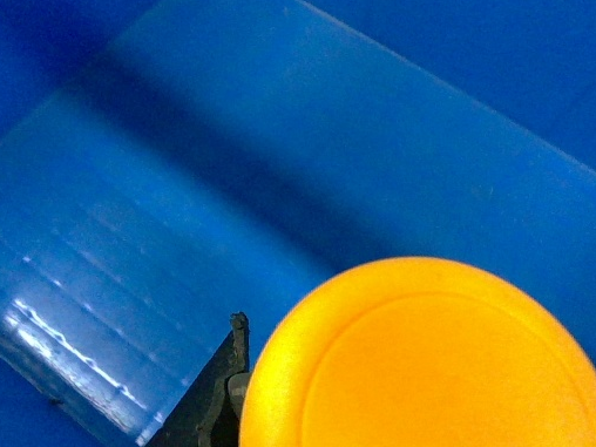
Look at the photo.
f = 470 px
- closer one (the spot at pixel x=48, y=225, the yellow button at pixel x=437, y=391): the yellow button at pixel x=437, y=391
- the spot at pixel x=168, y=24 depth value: 33.0 cm
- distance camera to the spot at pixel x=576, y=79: 26.3 cm
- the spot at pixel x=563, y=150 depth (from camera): 30.4 cm
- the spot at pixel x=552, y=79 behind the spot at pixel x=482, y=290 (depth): 20.6 cm
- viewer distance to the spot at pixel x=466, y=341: 6.3 cm
